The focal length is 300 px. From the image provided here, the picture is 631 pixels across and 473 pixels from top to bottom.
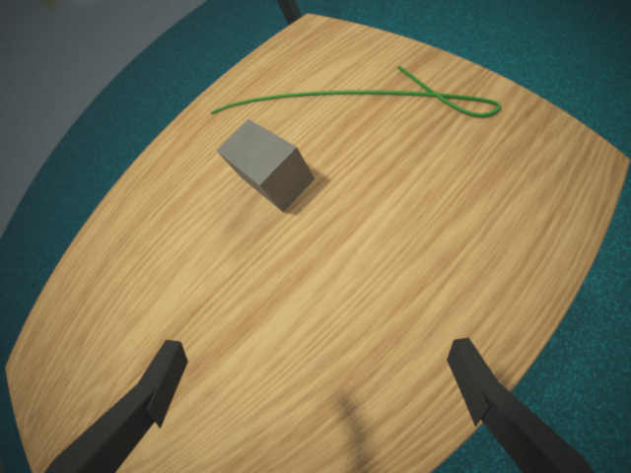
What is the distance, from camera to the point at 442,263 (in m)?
0.21

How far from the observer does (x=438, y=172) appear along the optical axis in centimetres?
24.2

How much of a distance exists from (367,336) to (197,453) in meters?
0.19

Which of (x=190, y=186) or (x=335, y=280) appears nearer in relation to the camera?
(x=335, y=280)

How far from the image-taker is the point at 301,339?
0.22 metres

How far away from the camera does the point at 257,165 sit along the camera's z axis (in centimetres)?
23.9

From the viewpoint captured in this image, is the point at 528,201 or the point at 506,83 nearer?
the point at 528,201

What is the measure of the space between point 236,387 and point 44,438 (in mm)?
408

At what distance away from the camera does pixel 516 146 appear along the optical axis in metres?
0.23

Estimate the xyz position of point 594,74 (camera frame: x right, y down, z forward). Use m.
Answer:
(1.788, -1.041, 1.154)

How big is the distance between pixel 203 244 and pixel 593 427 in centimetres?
142.5

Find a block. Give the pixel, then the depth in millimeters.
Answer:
[267,164], 236 millimeters

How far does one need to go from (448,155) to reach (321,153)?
119 millimetres

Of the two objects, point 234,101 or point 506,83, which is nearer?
point 506,83

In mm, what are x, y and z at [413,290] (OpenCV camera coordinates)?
(72, 39, 213)

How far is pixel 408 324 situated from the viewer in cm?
20.4

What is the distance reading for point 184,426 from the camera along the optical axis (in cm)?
22.0

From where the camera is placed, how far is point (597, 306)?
813mm
